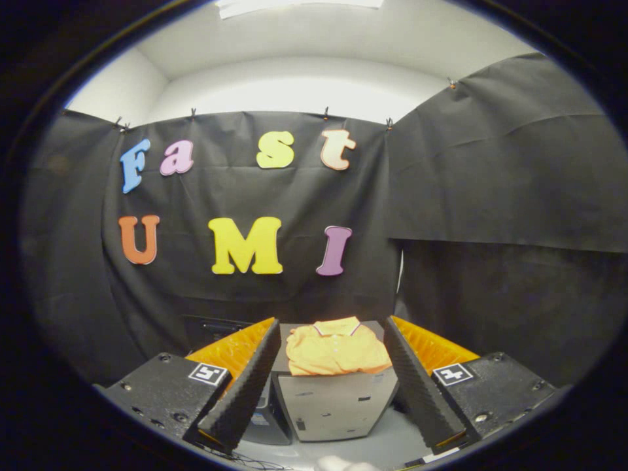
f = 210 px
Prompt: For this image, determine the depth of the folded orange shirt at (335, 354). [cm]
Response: 49.0 cm.

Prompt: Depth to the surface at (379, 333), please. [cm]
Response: 61.6 cm.

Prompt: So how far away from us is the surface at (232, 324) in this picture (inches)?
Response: 25.8 in.

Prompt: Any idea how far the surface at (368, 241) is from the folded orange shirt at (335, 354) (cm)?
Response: 69.3 cm.

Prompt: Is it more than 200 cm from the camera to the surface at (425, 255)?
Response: No.

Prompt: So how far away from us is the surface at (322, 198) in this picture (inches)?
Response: 40.9 in.

